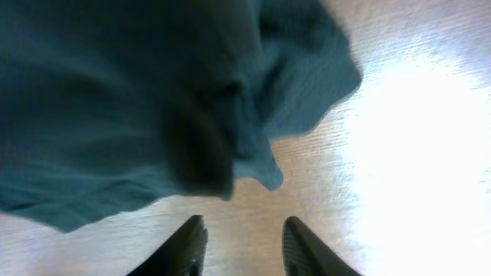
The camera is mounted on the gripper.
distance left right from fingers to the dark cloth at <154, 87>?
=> 4.9 cm to the left
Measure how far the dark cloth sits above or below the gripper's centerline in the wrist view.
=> 3.9 cm up
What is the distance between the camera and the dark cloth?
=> 13.6 cm
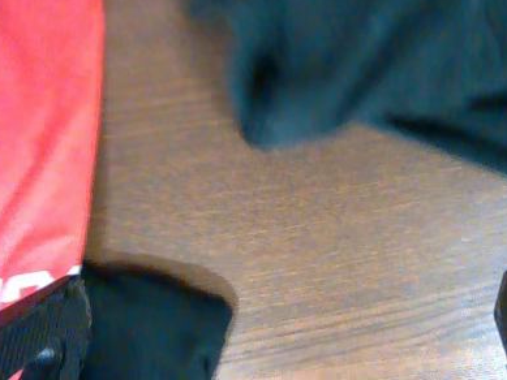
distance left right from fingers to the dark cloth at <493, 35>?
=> 13.1 cm to the right
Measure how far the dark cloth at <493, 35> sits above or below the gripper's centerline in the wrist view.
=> 1.5 cm up
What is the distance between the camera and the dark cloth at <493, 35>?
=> 27.9 cm
